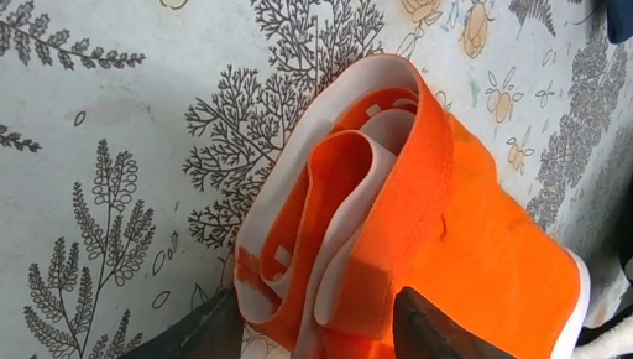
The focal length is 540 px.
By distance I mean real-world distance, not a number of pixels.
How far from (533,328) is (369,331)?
0.13 metres

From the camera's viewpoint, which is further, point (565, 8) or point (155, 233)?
point (565, 8)

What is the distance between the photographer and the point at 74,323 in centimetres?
11.7

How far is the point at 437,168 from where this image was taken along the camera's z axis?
145mm

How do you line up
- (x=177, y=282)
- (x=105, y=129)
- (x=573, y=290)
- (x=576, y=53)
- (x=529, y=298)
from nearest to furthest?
1. (x=105, y=129)
2. (x=177, y=282)
3. (x=529, y=298)
4. (x=573, y=290)
5. (x=576, y=53)

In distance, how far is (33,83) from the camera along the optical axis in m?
0.10

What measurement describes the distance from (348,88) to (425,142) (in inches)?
1.14

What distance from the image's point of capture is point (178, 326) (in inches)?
4.29

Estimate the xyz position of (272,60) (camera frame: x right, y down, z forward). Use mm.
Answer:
(-11, -30, 140)

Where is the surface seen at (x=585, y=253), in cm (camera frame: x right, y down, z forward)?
(19.5, 5.3, 38.2)

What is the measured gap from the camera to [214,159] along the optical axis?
0.440 feet

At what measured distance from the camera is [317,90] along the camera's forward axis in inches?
6.05

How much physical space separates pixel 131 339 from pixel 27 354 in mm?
24

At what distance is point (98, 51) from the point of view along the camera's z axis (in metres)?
0.11

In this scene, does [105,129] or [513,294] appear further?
[513,294]

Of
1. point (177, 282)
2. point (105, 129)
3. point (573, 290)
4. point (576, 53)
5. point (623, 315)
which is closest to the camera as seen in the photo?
point (105, 129)

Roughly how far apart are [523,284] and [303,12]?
0.14 m

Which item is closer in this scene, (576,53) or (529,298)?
(529,298)

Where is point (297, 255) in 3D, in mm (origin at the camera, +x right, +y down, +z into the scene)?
(-5, 20, 136)

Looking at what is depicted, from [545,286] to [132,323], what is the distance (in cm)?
18.3

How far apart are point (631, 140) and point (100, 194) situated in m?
0.39

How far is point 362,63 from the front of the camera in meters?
0.15

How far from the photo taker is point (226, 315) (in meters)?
0.12
